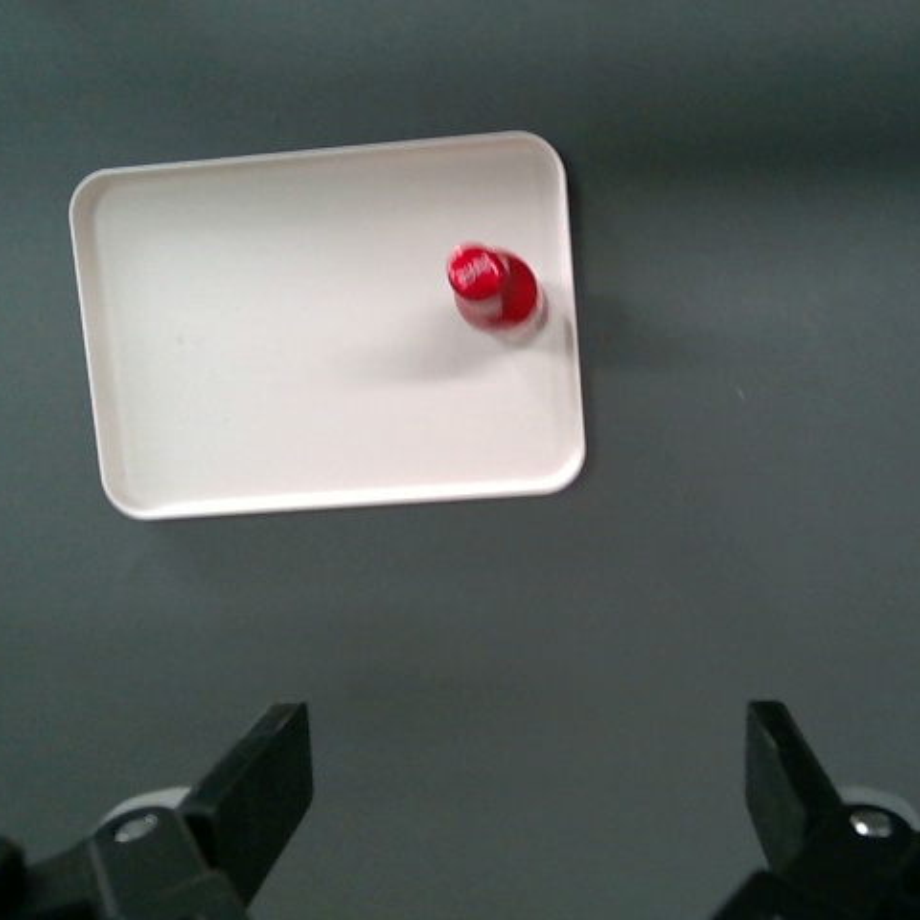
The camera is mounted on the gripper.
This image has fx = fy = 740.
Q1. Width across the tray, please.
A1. Roughly 11 inches.

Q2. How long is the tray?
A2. 15 inches or so.

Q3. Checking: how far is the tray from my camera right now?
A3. 22 inches.

